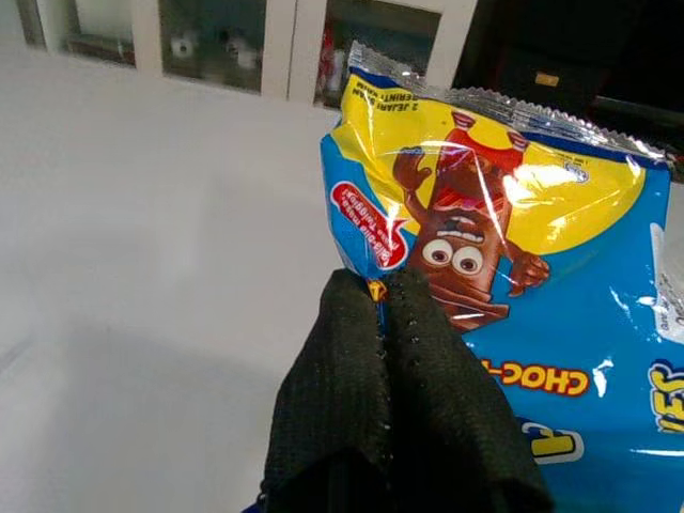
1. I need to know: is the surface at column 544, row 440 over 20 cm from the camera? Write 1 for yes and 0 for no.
0
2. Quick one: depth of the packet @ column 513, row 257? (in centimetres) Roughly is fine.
roughly 11 cm
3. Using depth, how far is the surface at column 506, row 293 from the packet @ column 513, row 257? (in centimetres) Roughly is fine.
roughly 1 cm
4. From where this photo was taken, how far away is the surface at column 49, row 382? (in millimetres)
roughly 183 mm
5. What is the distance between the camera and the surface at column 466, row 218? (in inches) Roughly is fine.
roughly 4 in
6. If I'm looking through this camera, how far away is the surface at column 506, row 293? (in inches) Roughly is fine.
roughly 4 in
